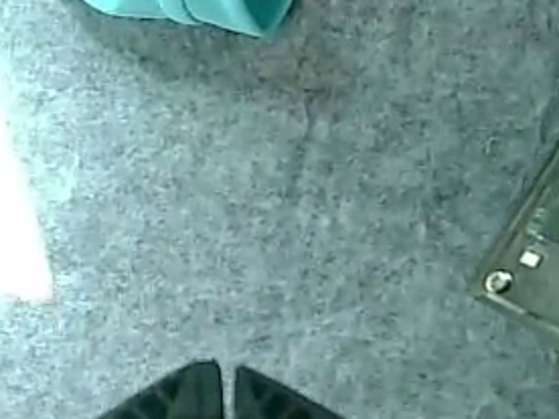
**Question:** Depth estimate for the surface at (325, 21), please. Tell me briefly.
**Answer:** The estimated depth of the surface at (325, 21) from the camera is 26.1 cm.

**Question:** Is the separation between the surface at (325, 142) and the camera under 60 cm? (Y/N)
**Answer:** Y

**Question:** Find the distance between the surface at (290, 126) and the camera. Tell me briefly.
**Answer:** Measured from the camera, the surface at (290, 126) is 26.1 cm away.

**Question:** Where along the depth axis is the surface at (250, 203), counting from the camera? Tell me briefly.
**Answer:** The distance between the lens and the surface at (250, 203) is 26.1 cm.

